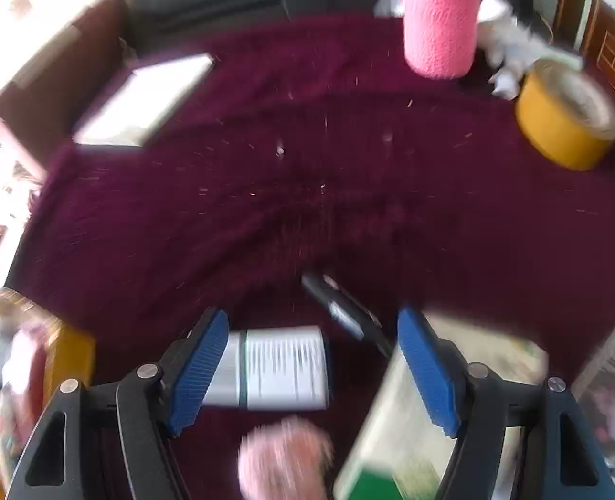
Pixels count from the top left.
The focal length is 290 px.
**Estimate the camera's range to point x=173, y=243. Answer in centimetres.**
approximately 22 cm

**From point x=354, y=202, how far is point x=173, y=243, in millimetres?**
approximately 143 mm

